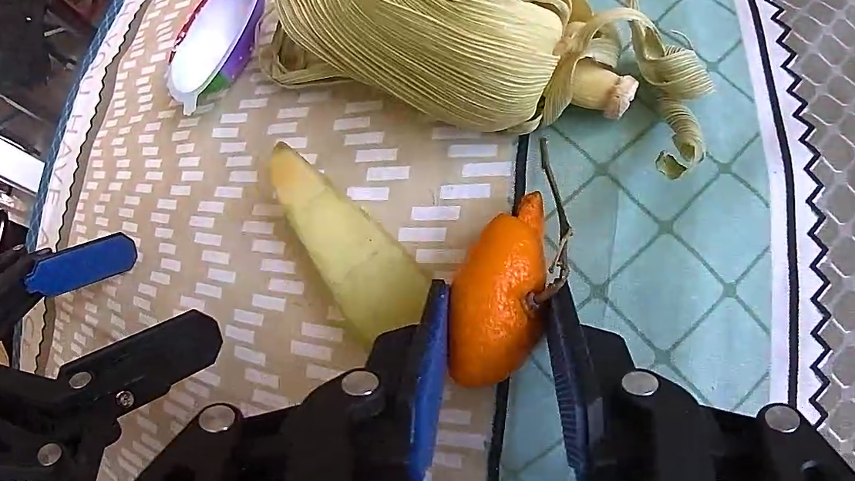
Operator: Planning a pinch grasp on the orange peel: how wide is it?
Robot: About 24 millimetres, judging by the image.
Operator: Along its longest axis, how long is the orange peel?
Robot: 46 millimetres.
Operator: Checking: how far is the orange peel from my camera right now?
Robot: Around 114 millimetres.
